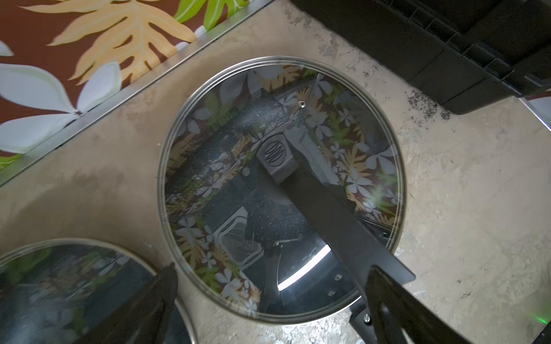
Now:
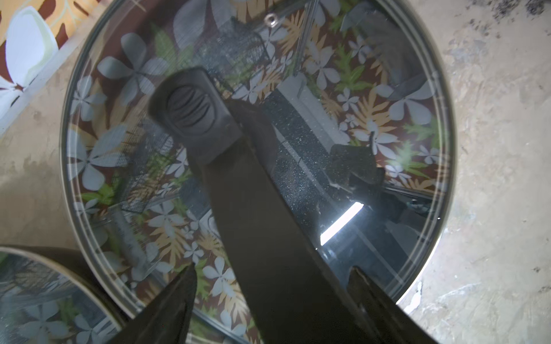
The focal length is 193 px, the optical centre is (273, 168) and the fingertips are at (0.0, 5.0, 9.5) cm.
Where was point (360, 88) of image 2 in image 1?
[346, 143]
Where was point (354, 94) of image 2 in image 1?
[342, 147]
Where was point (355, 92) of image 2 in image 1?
[342, 145]
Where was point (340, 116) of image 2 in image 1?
[333, 161]
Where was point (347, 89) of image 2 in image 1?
[337, 143]
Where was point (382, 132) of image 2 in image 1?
[361, 176]
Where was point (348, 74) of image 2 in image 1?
[338, 132]
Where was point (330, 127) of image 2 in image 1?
[326, 168]
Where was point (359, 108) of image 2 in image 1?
[345, 157]
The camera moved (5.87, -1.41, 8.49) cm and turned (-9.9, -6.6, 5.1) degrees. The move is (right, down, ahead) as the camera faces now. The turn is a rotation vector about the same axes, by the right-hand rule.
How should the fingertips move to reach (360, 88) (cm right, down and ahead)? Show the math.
Same point in image 1: (346, 143)
Lens distortion: small, but non-square pixels can throw off triangulation
Depth by eye ≈ 21.3 cm
Right of the camera ≈ 9.6 cm
Down from the camera ≈ -8.3 cm
Offset = (right, down, depth) − fingertips = (9.6, -8.3, 21.3) − (0.0, 5.0, 9.5) = (9.6, -13.3, 11.8) cm
Is that point where the fingertips would close? no
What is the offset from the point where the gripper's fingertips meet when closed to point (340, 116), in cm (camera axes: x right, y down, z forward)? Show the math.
Same point in image 1: (333, 161)
Lens distortion: small
Without the rotation = (333, 161) rotated by (9.9, 6.6, -5.1) degrees = (358, 119)
Parallax in x = 358 − 340 = 18 px
Pixels from centre = 358 − 273 = 85 px
Depth = (focal length × move right − pixels from centre × move ahead) ÷ parallax = (193 × 5.87 − 85 × 8.49) ÷ 18 = (1132.91 − 721.65) ÷ 18 = 411.26 ÷ 18 = 22.8 cm
Right of the camera ≈ 7.8 cm
Down from the camera ≈ -5.8 cm
Offset = (right, down, depth) − fingertips = (7.8, -5.8, 22.8) − (0.0, 5.0, 9.5) = (7.8, -10.8, 13.3) cm
Is that point where the fingertips would close? no
